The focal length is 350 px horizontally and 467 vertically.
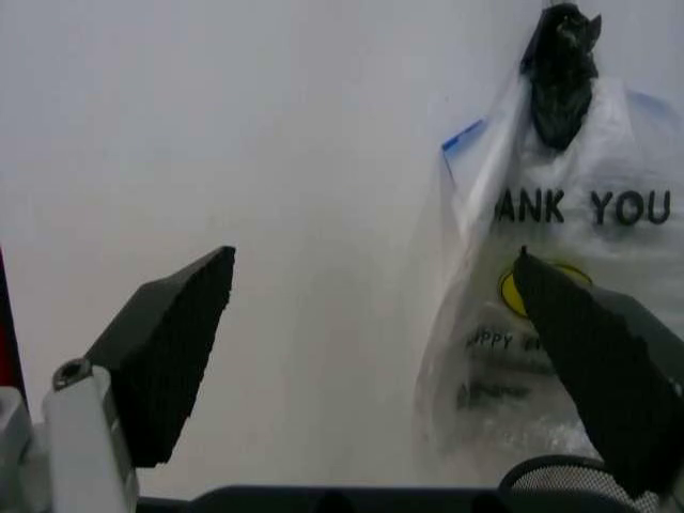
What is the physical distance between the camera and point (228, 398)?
54.8 cm

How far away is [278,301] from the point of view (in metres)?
0.514

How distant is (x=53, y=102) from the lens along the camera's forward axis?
48.0 cm

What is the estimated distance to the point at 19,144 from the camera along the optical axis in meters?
0.493

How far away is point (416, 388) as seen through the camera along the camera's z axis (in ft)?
1.603

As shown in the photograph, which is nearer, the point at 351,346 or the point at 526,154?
the point at 526,154

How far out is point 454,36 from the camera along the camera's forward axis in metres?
0.438

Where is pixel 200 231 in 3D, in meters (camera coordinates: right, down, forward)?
(-0.200, -0.032, 0.502)

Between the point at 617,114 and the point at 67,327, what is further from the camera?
the point at 67,327

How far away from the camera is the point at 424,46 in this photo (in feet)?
1.450

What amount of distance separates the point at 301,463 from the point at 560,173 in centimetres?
48.4

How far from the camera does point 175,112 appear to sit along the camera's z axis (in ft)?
1.554

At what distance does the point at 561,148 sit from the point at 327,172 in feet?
0.958

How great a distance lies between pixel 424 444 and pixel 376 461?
0.079 m

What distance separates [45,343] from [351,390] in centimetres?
48.7

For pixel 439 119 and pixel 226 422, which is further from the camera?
pixel 226 422

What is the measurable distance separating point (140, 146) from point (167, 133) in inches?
1.68

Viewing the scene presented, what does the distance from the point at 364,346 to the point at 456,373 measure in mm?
132

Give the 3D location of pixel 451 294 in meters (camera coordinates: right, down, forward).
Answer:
(0.135, 0.031, 0.421)

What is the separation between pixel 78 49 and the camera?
1.527ft

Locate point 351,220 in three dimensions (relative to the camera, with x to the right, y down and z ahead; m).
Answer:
(0.016, -0.042, 0.487)
